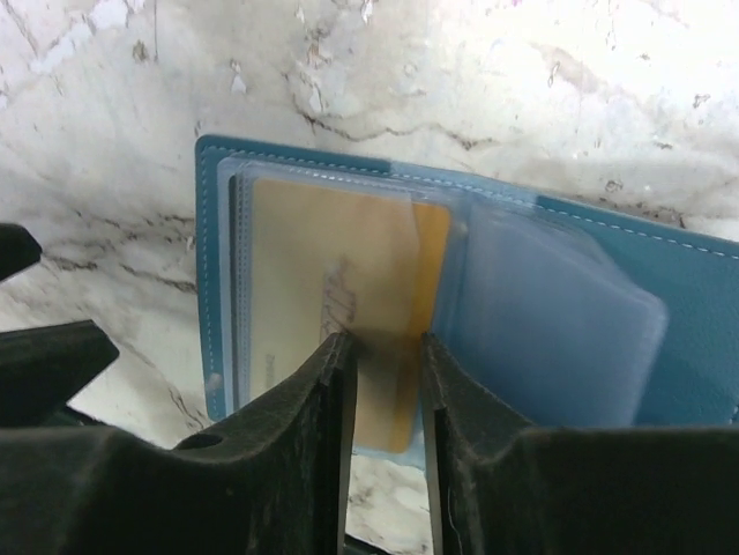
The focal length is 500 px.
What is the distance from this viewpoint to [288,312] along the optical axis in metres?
0.15

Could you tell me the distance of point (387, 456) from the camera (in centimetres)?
17.5

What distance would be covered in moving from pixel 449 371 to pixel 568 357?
4.3cm

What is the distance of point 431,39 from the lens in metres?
0.12

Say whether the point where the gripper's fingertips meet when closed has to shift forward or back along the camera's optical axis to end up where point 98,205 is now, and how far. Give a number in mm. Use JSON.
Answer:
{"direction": "forward", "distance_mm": 22}

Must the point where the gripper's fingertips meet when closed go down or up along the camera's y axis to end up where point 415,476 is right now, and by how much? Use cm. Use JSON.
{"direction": "down", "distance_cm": 5.2}

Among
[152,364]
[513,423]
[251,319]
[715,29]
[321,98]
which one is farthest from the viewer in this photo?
[152,364]

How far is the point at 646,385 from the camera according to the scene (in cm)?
13.2

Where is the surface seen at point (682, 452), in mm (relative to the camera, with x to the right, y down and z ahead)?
(20, 11, 31)

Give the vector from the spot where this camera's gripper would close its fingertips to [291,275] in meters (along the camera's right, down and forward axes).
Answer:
(-0.028, -0.020, -0.001)

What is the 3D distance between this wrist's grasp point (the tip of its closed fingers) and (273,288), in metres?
0.04

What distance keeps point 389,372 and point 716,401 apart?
92 mm

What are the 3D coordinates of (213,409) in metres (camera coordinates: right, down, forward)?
(-0.057, 0.049, 0.187)

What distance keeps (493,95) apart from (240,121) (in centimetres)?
7.2

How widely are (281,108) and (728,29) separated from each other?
111 millimetres

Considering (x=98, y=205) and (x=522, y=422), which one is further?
(x=98, y=205)

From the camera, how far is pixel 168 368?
19.1 cm

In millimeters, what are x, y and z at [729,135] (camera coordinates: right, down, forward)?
(87, -34, 114)

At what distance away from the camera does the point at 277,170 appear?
0.14m

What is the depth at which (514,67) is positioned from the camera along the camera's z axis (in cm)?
12.2

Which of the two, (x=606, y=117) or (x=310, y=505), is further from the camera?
(x=606, y=117)

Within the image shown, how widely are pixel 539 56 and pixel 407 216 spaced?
5.1 cm

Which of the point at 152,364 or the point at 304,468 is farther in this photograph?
the point at 152,364

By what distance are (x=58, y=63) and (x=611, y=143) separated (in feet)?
0.53

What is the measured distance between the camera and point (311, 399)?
9.3 cm

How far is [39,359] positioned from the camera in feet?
0.37

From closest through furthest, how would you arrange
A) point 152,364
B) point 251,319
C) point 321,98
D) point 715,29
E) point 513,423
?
point 513,423 → point 715,29 → point 321,98 → point 251,319 → point 152,364
